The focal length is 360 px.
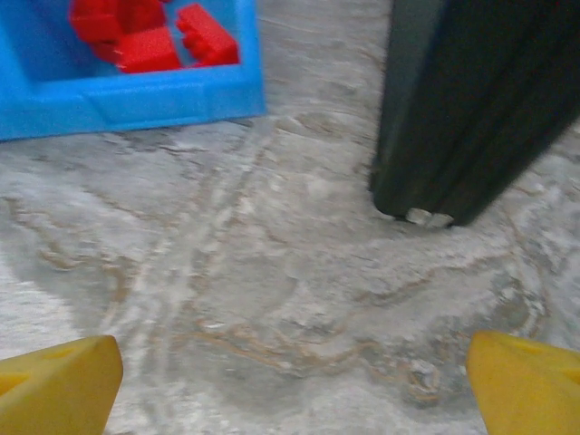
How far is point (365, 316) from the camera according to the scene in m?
0.21

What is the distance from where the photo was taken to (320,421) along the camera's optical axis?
0.602 feet

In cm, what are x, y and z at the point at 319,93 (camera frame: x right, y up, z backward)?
(2.3, 10.1, -28.6)

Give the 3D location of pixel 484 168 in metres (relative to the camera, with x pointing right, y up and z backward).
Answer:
(0.087, 0.022, -0.159)

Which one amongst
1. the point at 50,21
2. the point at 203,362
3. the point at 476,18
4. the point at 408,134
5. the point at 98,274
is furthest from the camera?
the point at 50,21

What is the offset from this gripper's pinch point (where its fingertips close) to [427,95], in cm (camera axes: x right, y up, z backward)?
(5.1, 8.2, -4.0)

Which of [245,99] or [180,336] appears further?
[245,99]

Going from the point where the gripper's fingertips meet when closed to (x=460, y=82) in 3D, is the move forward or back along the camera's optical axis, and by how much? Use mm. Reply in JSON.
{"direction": "forward", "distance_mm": 27}

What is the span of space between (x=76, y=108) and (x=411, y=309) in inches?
9.50

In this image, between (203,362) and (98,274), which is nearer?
(203,362)

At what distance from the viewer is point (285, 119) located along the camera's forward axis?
0.902 feet

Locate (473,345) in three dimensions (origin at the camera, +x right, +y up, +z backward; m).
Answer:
(0.048, -0.033, -0.092)

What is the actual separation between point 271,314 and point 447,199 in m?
0.12

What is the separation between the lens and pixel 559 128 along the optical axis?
0.429ft

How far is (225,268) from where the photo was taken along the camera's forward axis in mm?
221

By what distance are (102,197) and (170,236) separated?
60 millimetres

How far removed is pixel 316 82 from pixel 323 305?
0.18m

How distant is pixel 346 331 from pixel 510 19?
0.16 m

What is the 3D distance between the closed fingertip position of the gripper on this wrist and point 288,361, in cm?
11.3

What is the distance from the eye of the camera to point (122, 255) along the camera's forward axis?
0.741ft

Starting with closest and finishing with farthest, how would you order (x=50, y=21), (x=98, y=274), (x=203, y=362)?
(x=203, y=362), (x=98, y=274), (x=50, y=21)

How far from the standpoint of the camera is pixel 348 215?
9.33 inches

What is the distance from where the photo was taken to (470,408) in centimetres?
18.5

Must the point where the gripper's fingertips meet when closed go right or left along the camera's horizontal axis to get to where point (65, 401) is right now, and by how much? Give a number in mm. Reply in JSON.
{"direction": "left", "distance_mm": 48}

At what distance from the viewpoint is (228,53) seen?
26.3cm

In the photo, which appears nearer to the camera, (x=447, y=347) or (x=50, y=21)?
(x=447, y=347)

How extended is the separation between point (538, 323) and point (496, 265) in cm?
3.9
